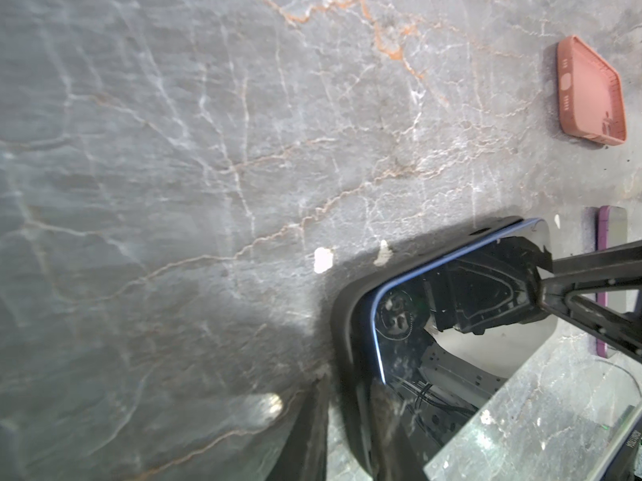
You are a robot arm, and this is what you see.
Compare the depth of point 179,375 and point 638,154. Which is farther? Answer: Point 638,154.
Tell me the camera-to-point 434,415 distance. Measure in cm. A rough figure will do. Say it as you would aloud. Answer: Eleven centimetres.
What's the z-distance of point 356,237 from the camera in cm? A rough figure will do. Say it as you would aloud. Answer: Eleven centimetres.
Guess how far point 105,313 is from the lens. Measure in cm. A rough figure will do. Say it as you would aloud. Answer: Seven centimetres.
